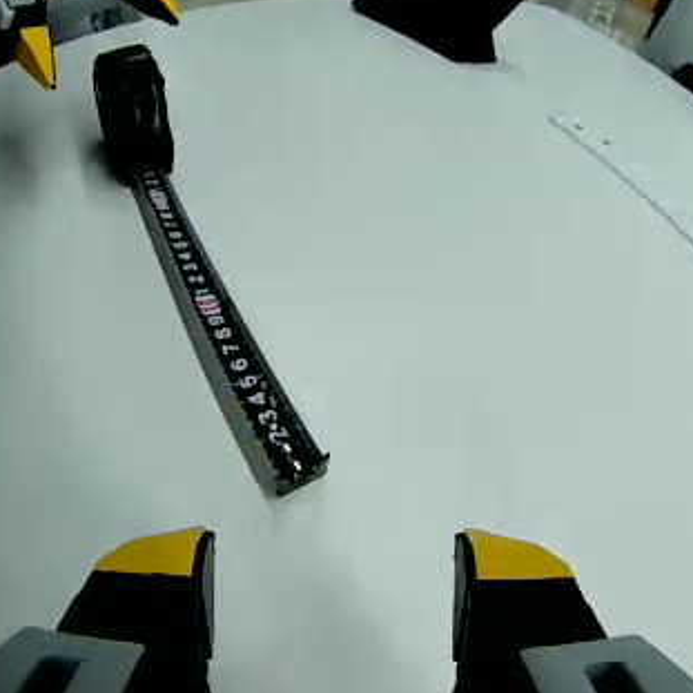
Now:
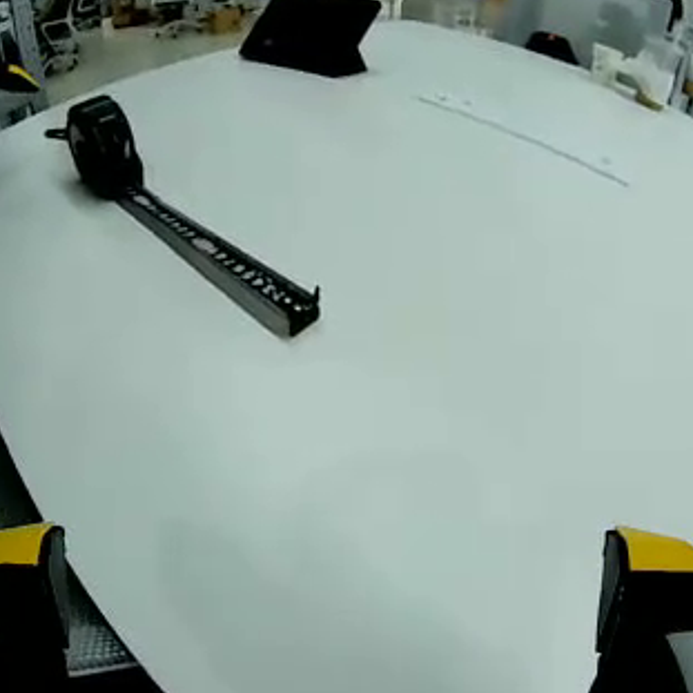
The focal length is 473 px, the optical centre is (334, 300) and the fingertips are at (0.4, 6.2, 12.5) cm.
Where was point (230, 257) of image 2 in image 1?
[234, 339]
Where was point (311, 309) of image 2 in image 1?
[314, 470]
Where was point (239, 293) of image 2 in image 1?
[228, 403]
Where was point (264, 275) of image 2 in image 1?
[268, 389]
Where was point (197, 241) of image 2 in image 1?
[201, 295]
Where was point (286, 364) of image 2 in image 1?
[260, 532]
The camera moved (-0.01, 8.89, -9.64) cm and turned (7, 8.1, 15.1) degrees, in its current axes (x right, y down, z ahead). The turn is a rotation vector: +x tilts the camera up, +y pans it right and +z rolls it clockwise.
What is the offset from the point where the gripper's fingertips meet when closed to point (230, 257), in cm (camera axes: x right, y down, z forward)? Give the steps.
Match in image 1: (234, 339)
Lens distortion: small
Without the rotation = (234, 339) rotated by (-7, -8.1, -15.1) degrees = (182, 436)
Parallax in y = 436 − 257 = 179 px
Pixels from centre = 436 − 300 = 136 px
Depth = (focal length × move down − pixels from centre × move ahead) ÷ parallax = (473 × 8.89 − 136 × (-9.64)) ÷ 179 = (4204.97 − (-1311.04)) ÷ 179 = 5516.01 ÷ 179 = 30.8 cm
Right of the camera ≈ -6.9 cm
Down from the camera ≈ -2.9 cm
From the fingertips = (right, down, depth) − fingertips = (-6.9, -2.9, 30.8) − (0.4, 6.2, 12.5) = (-7.3, -9.1, 18.3) cm
Would closing now pinch that exact spot? no
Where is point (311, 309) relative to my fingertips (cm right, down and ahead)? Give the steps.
Match in image 1: (314, 470)
Lens distortion: small
Without the rotation = (314, 470) rotated by (-7, -8.1, -15.1) degrees = (300, 548)
Parallax in y = 548 − 309 = 239 px
Pixels from centre = 548 − 300 = 248 px
Depth = (focal length × move down − pixels from centre × move ahead) ÷ parallax = (473 × 8.89 − 248 × (-9.64)) ÷ 239 = (4204.97 − (-2390.72)) ÷ 239 = 6595.69 ÷ 239 = 27.6 cm
Right of the camera = (x − centre x) × depth ÷ focal length = (311 − 334) × 27.6 ÷ 473 = -1.3 cm
Down from the camera = (y − centre y) × depth ÷ focal length = (309 − 300) × 27.6 ÷ 473 = 0.5 cm
From the fingertips = (right, down, depth) − fingertips = (-1.3, 0.5, 27.6) − (0.4, 6.2, 12.5) = (-1.7, -5.7, 15.1) cm
Would closing now pinch that exact spot? no
